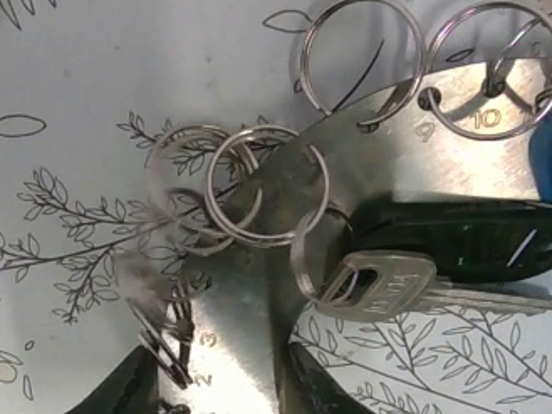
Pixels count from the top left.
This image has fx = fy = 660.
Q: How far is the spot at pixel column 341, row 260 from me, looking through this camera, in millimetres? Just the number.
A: 136
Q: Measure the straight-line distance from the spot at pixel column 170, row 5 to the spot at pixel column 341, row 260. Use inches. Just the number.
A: 2.3
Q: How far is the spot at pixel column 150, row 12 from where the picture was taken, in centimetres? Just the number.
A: 12.3
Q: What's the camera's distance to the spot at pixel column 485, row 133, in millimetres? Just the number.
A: 132
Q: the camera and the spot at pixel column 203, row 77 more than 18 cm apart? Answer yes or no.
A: No
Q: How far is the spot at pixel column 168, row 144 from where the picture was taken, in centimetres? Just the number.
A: 13.1
